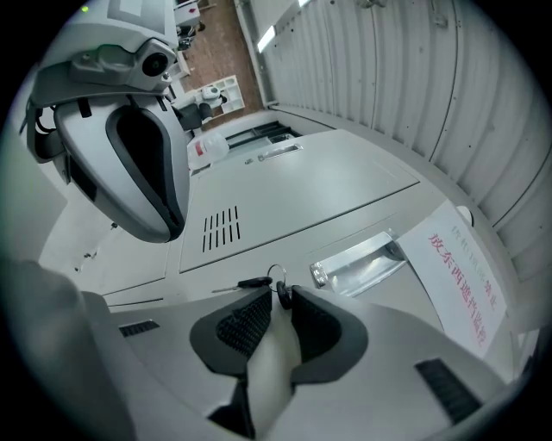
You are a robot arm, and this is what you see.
- How much greater is the camera distance to the spot at [225, 214] than to the spot at [163, 239], in mm? Leave out the unit.
= 135
- Tell me the distance from the viewpoint to the spot at [267, 190]. Measure in mm. Leave out the unit.
= 213
- Is the spot at [371, 234] or is the locker door @ [302, 185] the farther one from the camera?
= locker door @ [302, 185]
- Would you say the spot at [186, 124] or the spot at [250, 267] is farther from the camera?
= spot at [186, 124]
- Checking: how far is the spot at [223, 176] from my camera right now, in mm? Leave out the unit.
= 280
- How far are the spot at [223, 176] and the locker door @ [302, 185] from each other, in mm? Leave out the unit.
= 187
- Between the spot at [225, 214] and the spot at [267, 190], how far is it, in mm? Leave out the unit.
= 79
